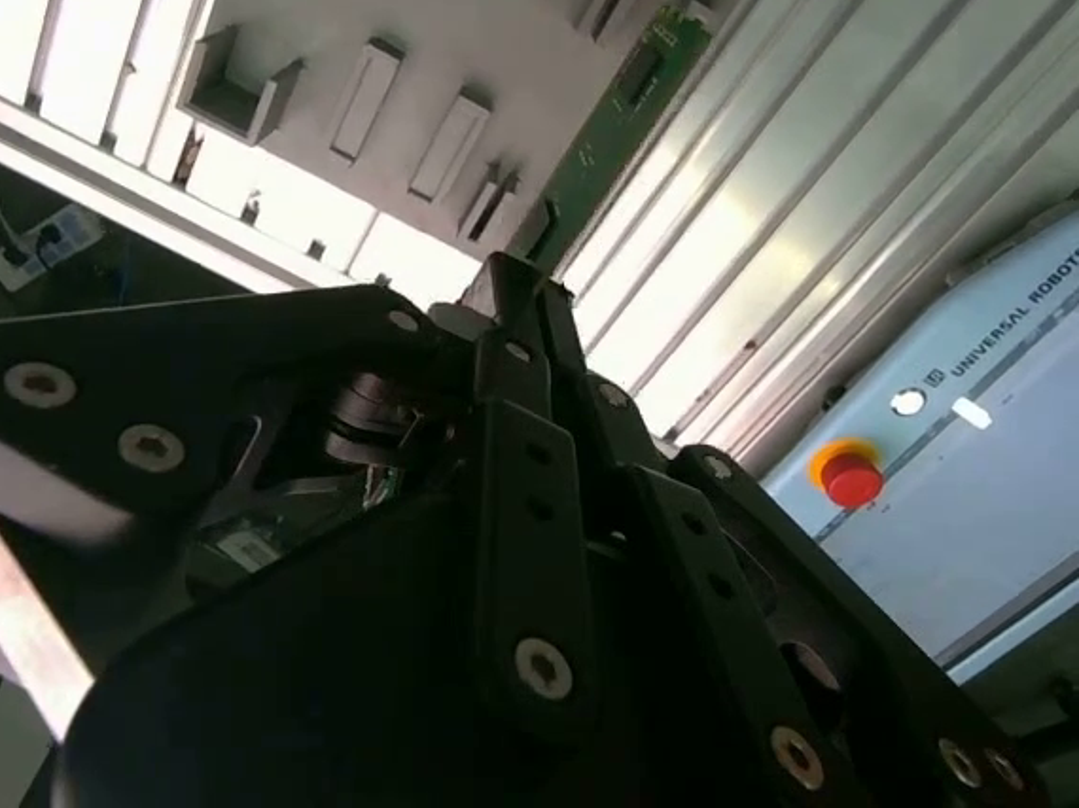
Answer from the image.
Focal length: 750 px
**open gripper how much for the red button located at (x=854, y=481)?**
Probably around 2.9 cm.

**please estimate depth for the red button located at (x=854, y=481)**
Somewhere near 39.5 cm.

